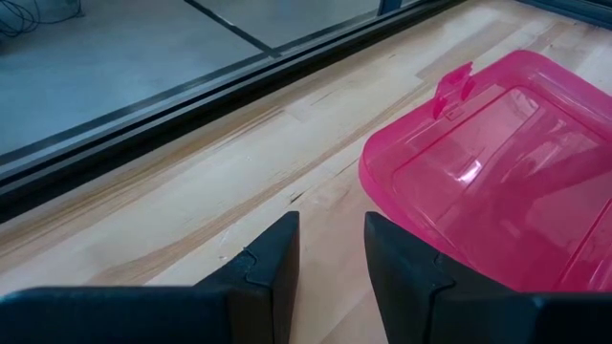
The distance between the camera and the spot at pixel (255, 107) comes out to 11 in.
The camera sees the spot at pixel (53, 41) at a depth of 76 in.
By my estimate, the spot at pixel (138, 255) is 7 in from the camera.
The picture puts the spot at pixel (564, 267) at a depth of 7 in.
The straight-line distance between the spot at pixel (298, 116) and the spot at pixel (341, 290) is 6 in.
